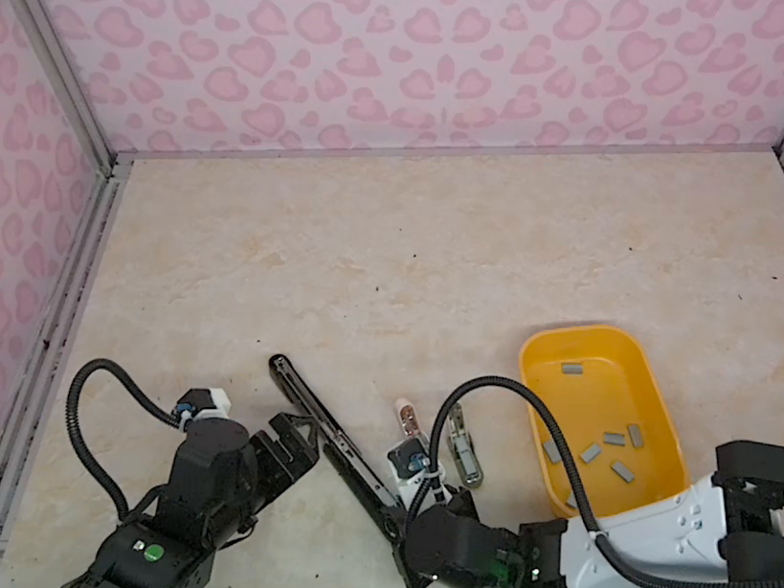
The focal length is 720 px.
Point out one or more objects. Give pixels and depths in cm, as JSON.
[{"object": "pink mini stapler", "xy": [404, 409], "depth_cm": 86.9}]
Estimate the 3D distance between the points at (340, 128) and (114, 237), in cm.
40.7
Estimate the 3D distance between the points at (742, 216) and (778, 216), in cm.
6.2
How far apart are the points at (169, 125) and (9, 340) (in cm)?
42.2
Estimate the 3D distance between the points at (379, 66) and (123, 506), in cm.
73.1
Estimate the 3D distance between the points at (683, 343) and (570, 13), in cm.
50.7
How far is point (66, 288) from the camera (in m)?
1.117
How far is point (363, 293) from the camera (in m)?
1.058
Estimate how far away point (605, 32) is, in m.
1.093
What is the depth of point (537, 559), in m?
0.633
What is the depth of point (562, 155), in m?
1.240
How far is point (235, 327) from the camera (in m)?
1.024
